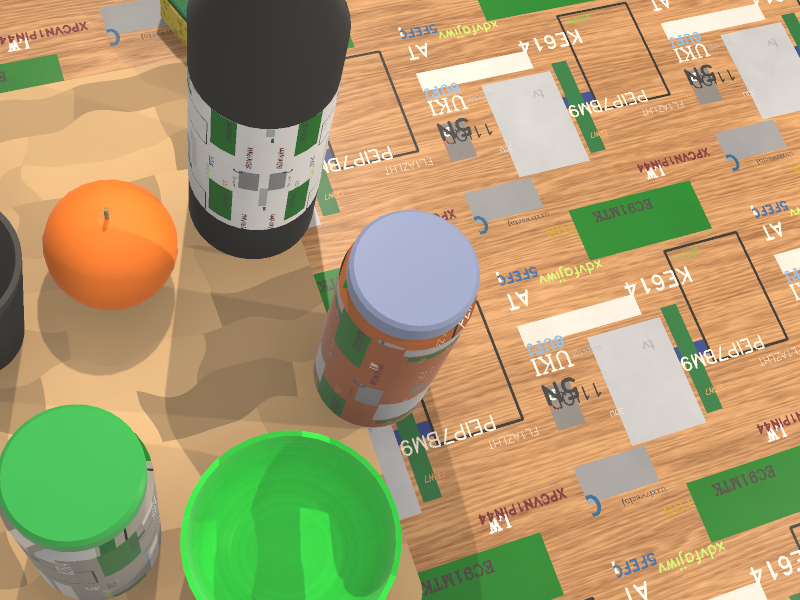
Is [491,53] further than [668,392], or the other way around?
[491,53]

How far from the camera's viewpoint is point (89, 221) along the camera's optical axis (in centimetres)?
60.2

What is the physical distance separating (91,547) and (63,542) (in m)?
0.014

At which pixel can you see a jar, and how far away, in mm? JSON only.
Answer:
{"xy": [394, 316], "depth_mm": 515}

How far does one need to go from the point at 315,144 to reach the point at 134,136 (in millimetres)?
169

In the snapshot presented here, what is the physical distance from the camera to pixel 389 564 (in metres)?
0.589

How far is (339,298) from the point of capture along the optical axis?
53.9cm

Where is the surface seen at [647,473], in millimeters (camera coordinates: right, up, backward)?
(146, -103, -672)

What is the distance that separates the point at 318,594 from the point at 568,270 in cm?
25.5

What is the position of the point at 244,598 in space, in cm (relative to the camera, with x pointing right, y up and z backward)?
(-8.2, -15.7, -59.8)

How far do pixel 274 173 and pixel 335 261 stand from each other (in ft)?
0.378

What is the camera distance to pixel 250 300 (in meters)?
0.671

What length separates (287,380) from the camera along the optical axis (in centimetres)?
65.6

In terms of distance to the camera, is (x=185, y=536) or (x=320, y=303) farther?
(x=320, y=303)

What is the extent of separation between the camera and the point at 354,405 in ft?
2.028

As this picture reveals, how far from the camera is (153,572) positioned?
603 mm

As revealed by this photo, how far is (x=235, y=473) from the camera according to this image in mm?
606

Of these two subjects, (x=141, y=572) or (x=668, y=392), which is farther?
(x=668, y=392)
